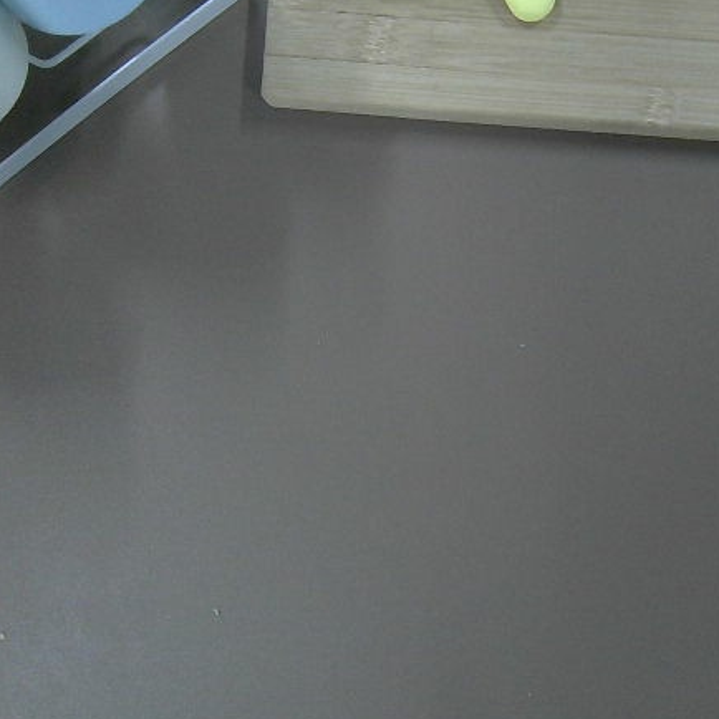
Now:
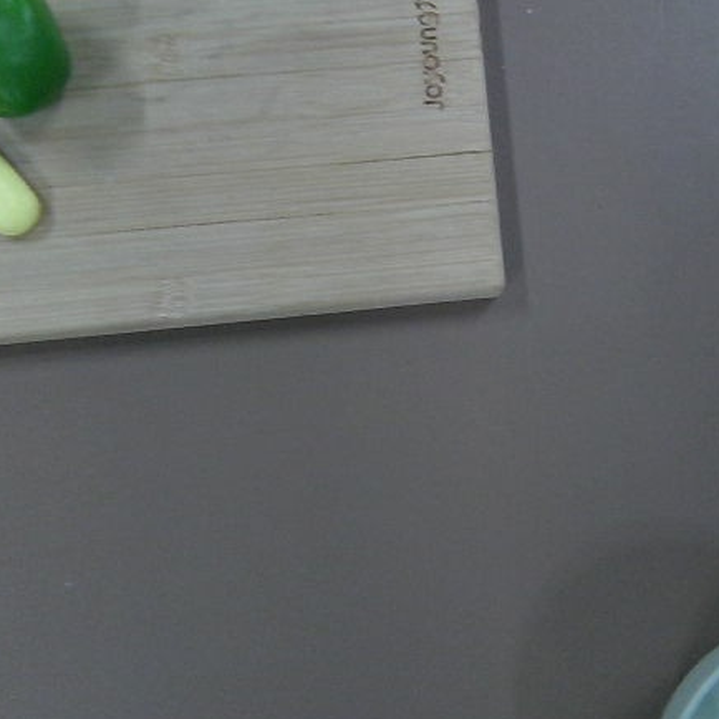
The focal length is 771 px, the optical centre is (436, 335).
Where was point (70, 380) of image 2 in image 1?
[543, 167]
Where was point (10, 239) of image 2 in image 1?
[522, 25]
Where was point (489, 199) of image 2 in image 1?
out of view
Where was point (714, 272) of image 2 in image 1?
out of view
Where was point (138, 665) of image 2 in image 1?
[570, 424]
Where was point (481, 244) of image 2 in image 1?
out of view
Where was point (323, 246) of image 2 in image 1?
out of view
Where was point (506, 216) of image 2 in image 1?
out of view
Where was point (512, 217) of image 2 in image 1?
out of view
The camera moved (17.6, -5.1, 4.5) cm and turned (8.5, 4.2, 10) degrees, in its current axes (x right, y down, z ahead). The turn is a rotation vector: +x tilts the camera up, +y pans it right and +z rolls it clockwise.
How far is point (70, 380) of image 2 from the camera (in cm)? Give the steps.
Match in image 1: (543, 167)
Lens distortion: small
Corrected for the turn = (543, 167) rotated by (-8.5, -4.2, -10) degrees = (464, 273)
Parallax in x = 464 − 70 = 394 px
Pixels from centre = 464 − 436 = 28 px
Depth = (focal length × move right − pixels from centre × move ahead) / parallax = (771 × 17.6 − 28 × 4.5) / 394 = (13569.6 − 126) / 394 = 13443.6 / 394 = 34.1 cm
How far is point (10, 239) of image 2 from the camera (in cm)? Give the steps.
Match in image 1: (522, 25)
Lens distortion: small
Corrected for the turn = (522, 25) rotated by (-8.5, -4.2, -10) degrees = (420, 147)
Parallax in x = 420 − 10 = 410 px
Pixels from centre = 420 − 436 = -16 px
Depth = (focal length × move right − pixels from centre × move ahead) / parallax = (771 × 17.6 − (-16) × 4.5) / 410 = (13569.6 − (-72)) / 410 = 13641.6 / 410 = 33.3 cm
